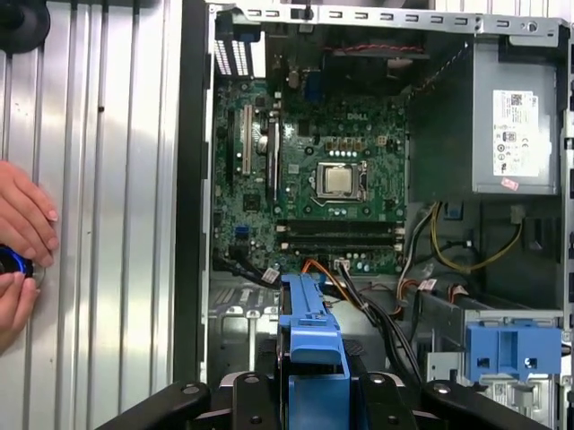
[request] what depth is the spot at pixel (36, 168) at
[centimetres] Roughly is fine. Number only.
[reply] 46
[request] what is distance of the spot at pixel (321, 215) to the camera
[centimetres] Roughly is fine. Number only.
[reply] 45
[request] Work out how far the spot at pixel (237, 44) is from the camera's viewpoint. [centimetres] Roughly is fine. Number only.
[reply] 36
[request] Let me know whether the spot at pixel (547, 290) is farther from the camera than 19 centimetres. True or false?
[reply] True
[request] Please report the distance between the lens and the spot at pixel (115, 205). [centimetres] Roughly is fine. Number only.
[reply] 46
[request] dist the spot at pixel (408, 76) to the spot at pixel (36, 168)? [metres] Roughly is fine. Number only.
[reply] 0.47
